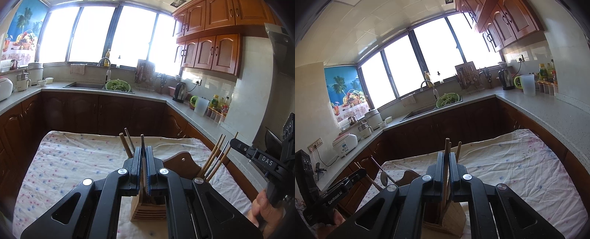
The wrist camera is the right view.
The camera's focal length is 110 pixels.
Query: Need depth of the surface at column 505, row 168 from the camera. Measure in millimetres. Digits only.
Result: 317
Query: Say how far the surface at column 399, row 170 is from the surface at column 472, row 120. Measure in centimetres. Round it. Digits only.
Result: 90
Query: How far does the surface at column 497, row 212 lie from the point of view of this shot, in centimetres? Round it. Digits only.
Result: 5
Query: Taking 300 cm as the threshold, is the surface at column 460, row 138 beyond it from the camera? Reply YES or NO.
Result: NO
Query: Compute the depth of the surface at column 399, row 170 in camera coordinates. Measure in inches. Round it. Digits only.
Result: 20
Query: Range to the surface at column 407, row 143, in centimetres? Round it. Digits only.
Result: 140
